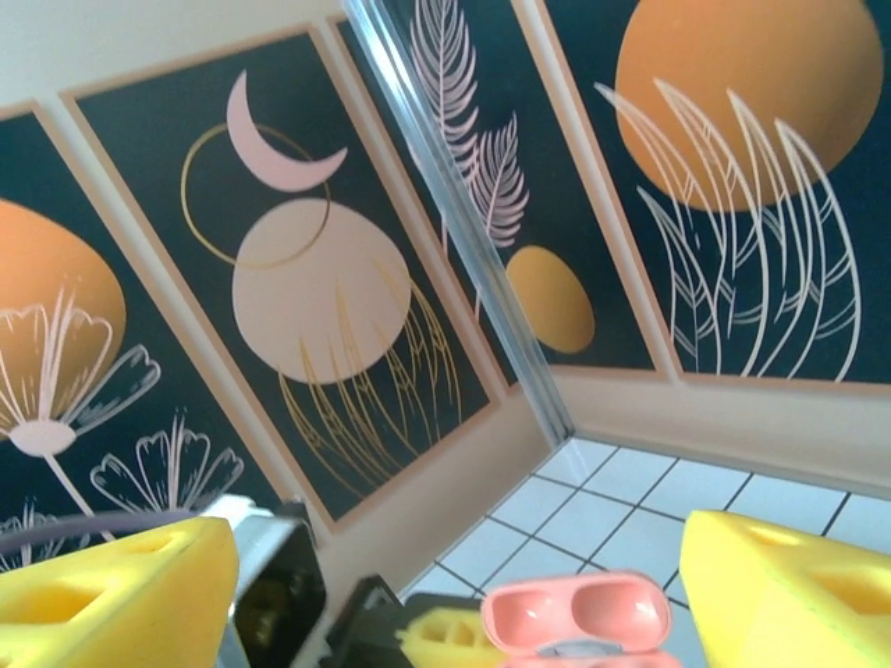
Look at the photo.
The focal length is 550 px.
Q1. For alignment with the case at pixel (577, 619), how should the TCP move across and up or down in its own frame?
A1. 3.7 centimetres right and 7.6 centimetres down

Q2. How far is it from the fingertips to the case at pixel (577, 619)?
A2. roughly 9.4 centimetres

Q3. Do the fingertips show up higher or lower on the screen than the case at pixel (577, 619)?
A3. higher

